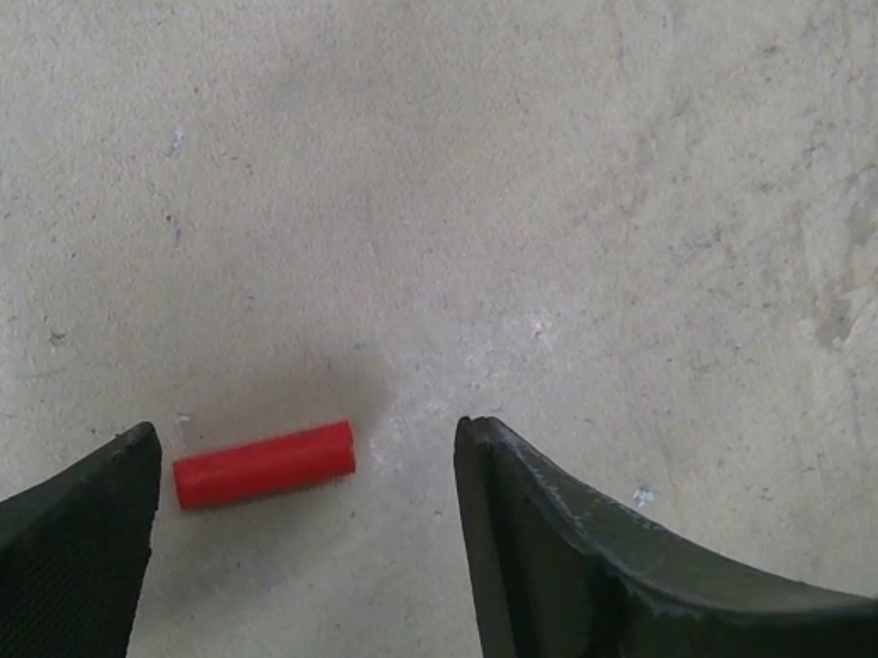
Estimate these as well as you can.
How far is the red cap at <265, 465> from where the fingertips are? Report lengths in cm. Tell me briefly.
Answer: Close to 2.5cm.
